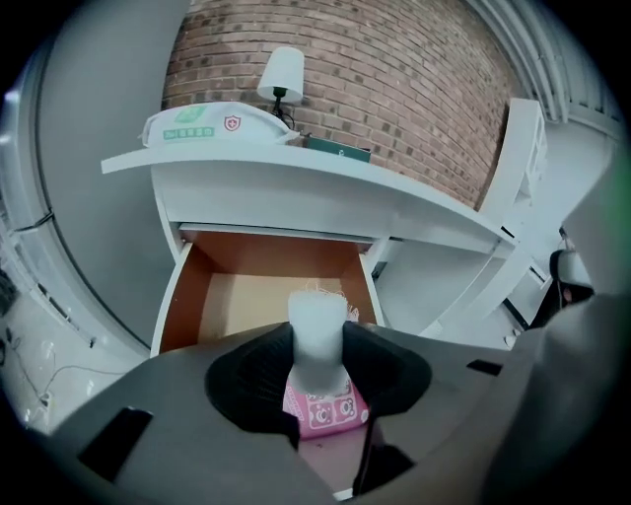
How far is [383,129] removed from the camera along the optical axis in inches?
22.75

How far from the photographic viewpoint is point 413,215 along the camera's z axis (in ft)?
0.626

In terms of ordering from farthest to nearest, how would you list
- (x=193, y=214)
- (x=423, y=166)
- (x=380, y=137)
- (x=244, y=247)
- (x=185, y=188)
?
(x=423, y=166) > (x=380, y=137) > (x=244, y=247) > (x=193, y=214) > (x=185, y=188)

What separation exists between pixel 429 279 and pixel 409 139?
73.9 centimetres

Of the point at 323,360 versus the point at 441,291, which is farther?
the point at 441,291

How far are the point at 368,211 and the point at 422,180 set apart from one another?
3.070 ft

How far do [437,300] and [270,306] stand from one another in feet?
2.177

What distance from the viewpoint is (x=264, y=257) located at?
257mm

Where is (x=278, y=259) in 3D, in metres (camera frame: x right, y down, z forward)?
(-0.065, 0.016, 0.265)

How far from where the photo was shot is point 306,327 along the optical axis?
8.7cm

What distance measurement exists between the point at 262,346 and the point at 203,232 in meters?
0.199

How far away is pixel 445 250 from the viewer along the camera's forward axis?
495 millimetres

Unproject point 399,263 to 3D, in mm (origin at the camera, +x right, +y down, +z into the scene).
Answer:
(500, 75, 796)

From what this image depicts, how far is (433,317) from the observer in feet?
1.694

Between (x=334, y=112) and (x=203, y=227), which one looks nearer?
(x=203, y=227)

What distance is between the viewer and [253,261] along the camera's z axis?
10.41 inches

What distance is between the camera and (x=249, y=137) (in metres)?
0.140
